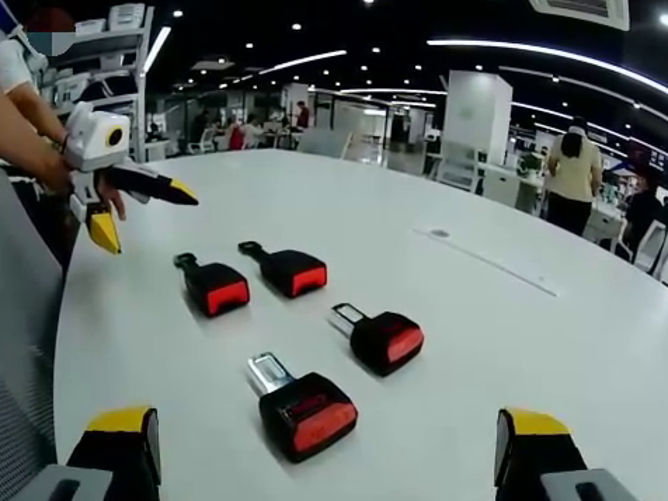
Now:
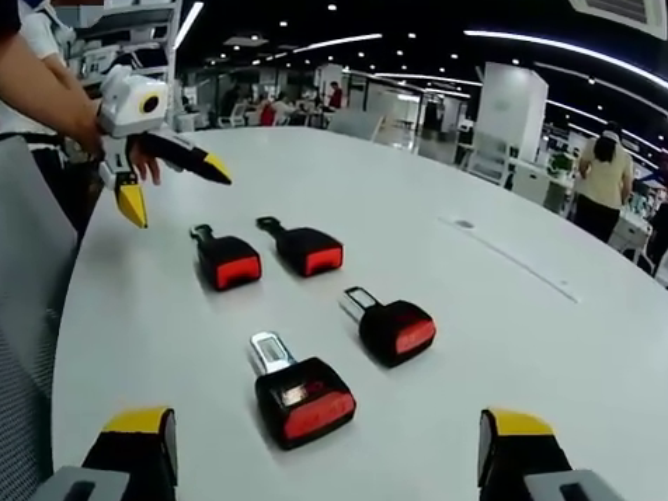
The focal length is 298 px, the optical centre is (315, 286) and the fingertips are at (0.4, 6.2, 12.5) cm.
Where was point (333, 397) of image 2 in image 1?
[336, 409]
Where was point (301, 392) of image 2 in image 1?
[305, 406]
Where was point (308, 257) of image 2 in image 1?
[293, 278]
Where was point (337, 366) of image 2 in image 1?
[336, 379]
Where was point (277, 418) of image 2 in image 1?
[285, 434]
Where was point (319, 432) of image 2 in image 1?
[325, 443]
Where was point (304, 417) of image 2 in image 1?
[310, 430]
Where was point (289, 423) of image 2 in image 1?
[297, 436]
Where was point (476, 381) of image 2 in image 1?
[469, 383]
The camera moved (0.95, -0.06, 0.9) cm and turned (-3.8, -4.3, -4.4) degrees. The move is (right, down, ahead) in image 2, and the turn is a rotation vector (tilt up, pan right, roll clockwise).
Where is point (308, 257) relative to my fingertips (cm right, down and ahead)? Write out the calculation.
Match in image 1: (293, 278)
Lens distortion: small
With the camera's turn undone = (293, 278) rotated by (3.8, 4.3, 4.4) degrees = (317, 257)
Disparity in x = 317 - 308 = 9 px, too small to triangulate
Depth by eye: about 30.2 cm
Right of the camera = (x - centre x) * depth / focal length = (308 - 315) * 30.2 / 298 = -0.7 cm
Down from the camera = (y - centre y) * depth / focal length = (257 - 286) * 30.2 / 298 = -2.9 cm
Offset = (right, down, depth) - fingertips = (-0.7, -2.9, 30.2) - (0.4, 6.2, 12.5) = (-1.1, -9.1, 17.7) cm
Between the fingers? no
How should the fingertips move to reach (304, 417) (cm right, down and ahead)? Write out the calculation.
Match in image 1: (310, 430)
Lens distortion: small
With the camera's turn undone = (310, 430) rotated by (3.8, 4.3, 4.4) degrees = (322, 406)
Disparity in x = 322 - 304 = 18 px
Pixels from centre = 322 - 315 = 7 px
Depth = (focal length * move right - pixels from centre * move ahead) / disparity = (298 * 0.95 - 7 * 0.9) / 18 = (283.1 - 6.3) / 18 = 276.8 / 18 = 15.4 cm
Right of the camera: about -0.6 cm
Down from the camera: about 7.3 cm
Offset = (right, down, depth) - fingertips = (-0.6, 7.3, 15.4) - (0.4, 6.2, 12.5) = (-1.0, 1.1, 2.9) cm
Between the fingers? no
